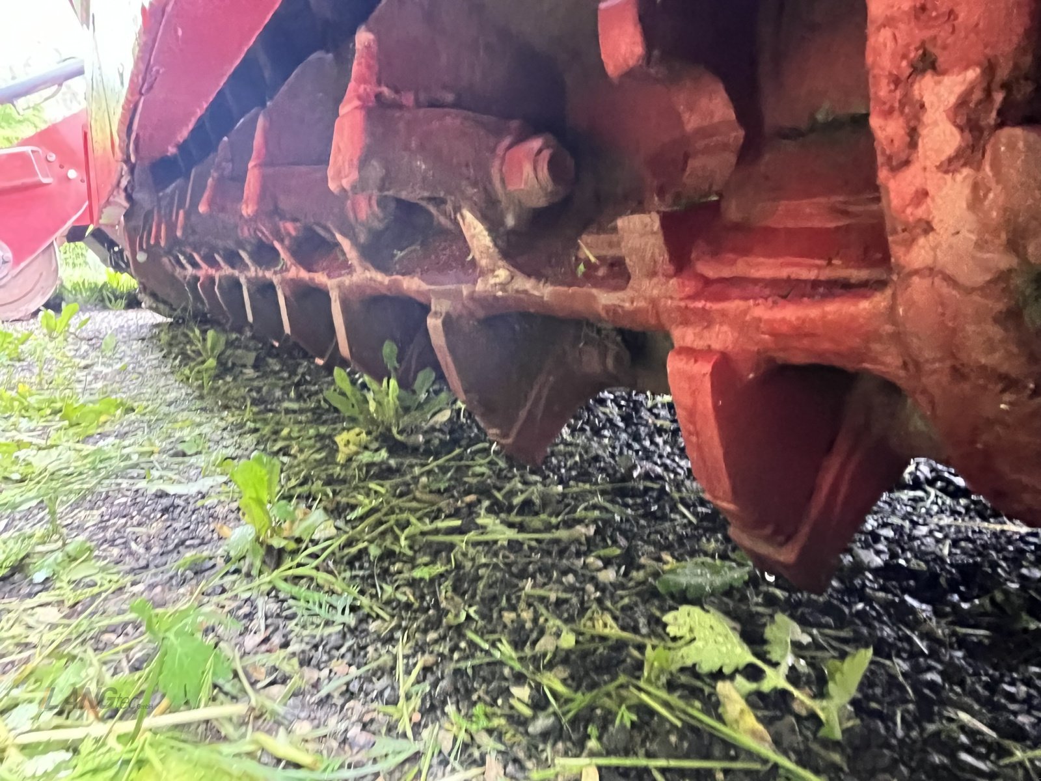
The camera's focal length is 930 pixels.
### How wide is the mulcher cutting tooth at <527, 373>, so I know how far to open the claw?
9.1 centimeters, roughly.

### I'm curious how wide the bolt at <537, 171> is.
Maybe 2.9 centimeters.

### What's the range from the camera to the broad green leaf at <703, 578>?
Close to 36.1 centimeters.

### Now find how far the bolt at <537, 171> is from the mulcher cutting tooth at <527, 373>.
It's about 12.0 centimeters.

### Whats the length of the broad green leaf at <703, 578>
Roughly 3.6 centimeters.

